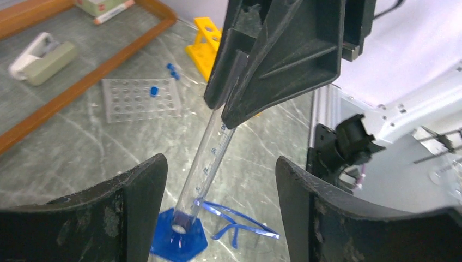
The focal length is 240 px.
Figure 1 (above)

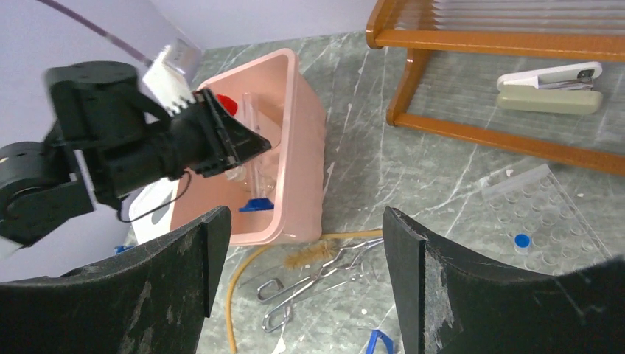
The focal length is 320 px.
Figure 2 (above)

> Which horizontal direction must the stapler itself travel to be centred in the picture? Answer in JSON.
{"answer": "left"}
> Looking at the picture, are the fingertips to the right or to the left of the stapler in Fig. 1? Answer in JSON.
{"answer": "right"}
